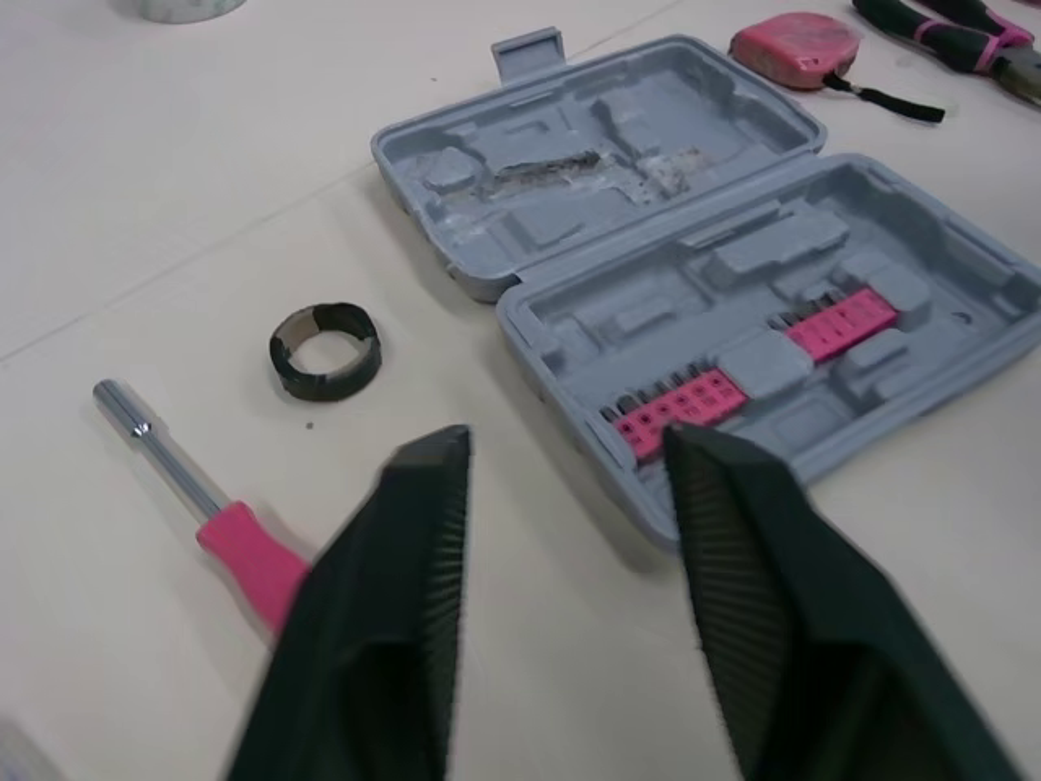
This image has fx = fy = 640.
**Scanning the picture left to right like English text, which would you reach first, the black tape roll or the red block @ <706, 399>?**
the black tape roll

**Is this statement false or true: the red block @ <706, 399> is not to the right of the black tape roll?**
false

